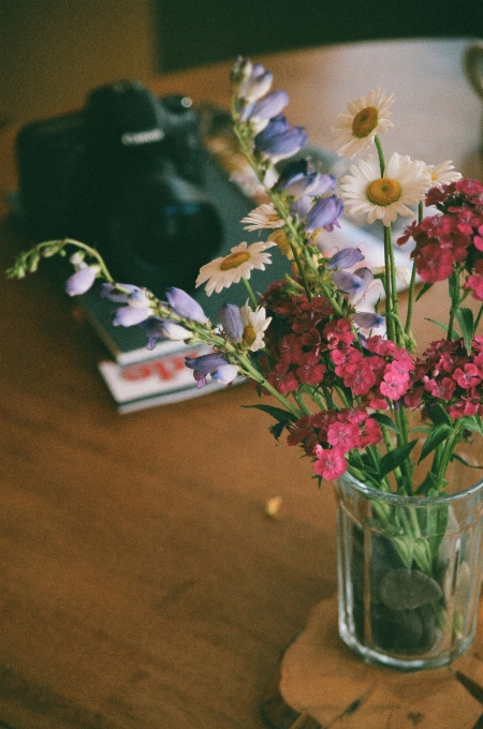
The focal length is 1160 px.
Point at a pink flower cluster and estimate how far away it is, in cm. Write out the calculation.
Location: (333, 372)
Endpoints: (283, 282), (367, 445)
Apparent span = sqrt((367 - 283)^2 + (445 - 282)^2) = 183 px
Real span: about 10.2 cm
Distance from the camera = focal length * real span / apparent span = 1160 * 10.2 / 183 = 64.7 cm
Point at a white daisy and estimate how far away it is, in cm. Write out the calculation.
Location: (384, 188)
Endpoints: (342, 196), (429, 178)
Apparent span = sqrt((429 - 342)^2 + (196 - 178)^2) = 89 px
Real span: about 5.1 cm
Distance from the camera = focal length * real span / apparent span = 1160 * 5.1 / 89 = 66.5 cm
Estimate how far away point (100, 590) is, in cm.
91.1
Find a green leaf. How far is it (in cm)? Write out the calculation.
Location: (275, 413)
Endpoints: (243, 405), (295, 419)
Apparent span = sqrt((295 - 243)^2 + (419 - 405)^2) = 54 px
Real span: about 3.4 cm
Distance from the camera = focal length * real span / apparent span = 1160 * 3.4 / 54 = 73.0 cm
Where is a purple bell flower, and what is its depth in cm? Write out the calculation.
Location: (304, 180)
Endpoints: (279, 177), (336, 183)
Apparent span = sqrt((336 - 279)^2 + (183 - 177)^2) = 57 px
Real span: about 3.0 cm
Distance from the camera = focal length * real span / apparent span = 1160 * 3.0 / 57 = 61.1 cm
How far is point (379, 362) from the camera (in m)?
0.638
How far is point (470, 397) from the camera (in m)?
0.650
